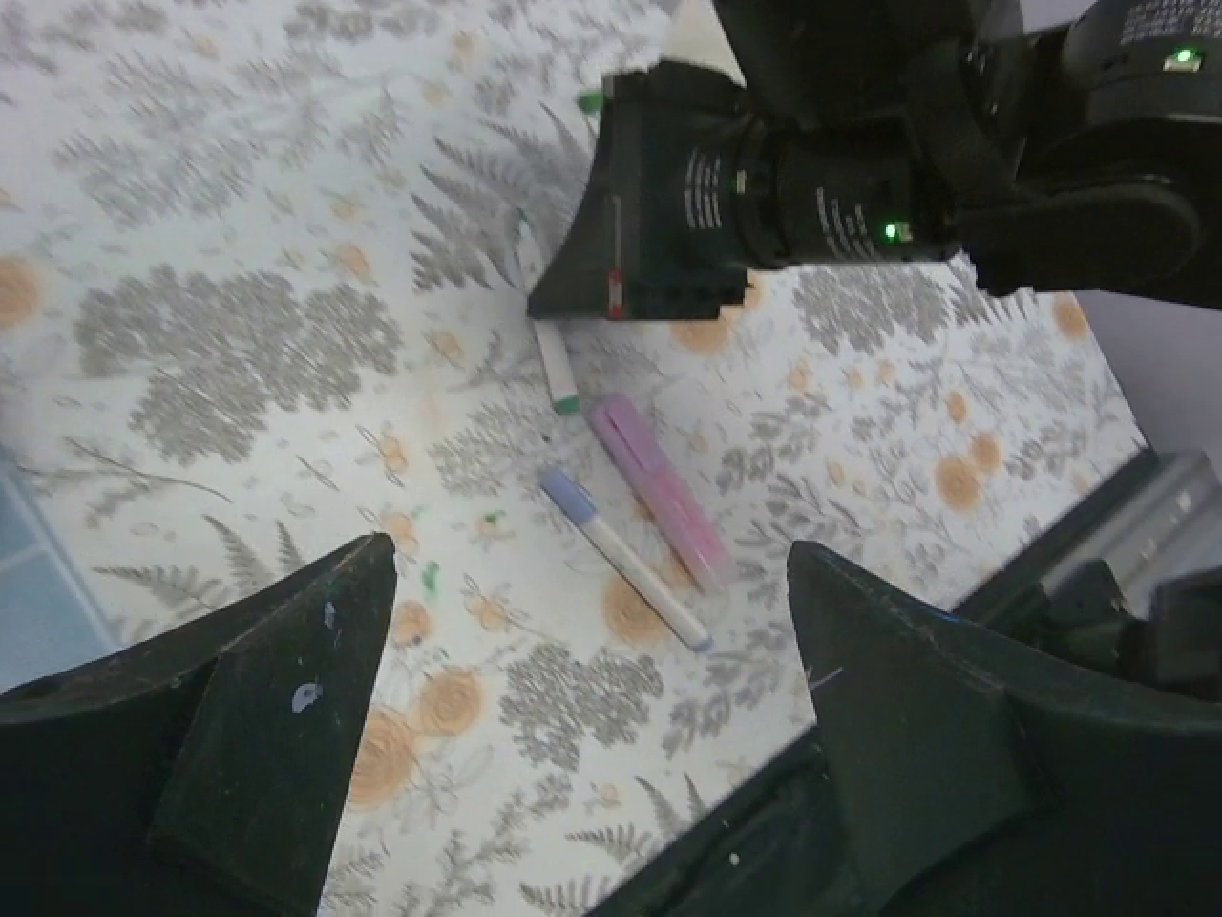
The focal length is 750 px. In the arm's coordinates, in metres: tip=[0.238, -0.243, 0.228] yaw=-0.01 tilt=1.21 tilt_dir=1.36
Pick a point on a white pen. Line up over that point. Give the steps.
White pen: at (562, 488)
Spot straight below the gripper: (373, 624)
Gap right in the picture ≈ 0.084 m
Gap up in the picture ≈ 0.069 m
Picture right, in the arm's axes = (cos(yaw), sin(yaw)) = (cos(-0.01), sin(-0.01)) = (1.000, -0.010)
Picture up, in the arm's axes = (-sin(yaw), cos(yaw)) = (0.010, 1.000)
Move = gap right × picture right + gap up × picture up = 0.084 × (1.000, -0.010) + 0.069 × (0.010, 1.000) = (0.085, 0.068) m
Goal = tip + move = (0.238, -0.243) + (0.085, 0.068) = (0.323, -0.175) m
Length of the move = √(0.085² + 0.068²) = 0.109 m
Lined up before the move (within 0.02 m)? 0.109 ≥ 0.02, so no
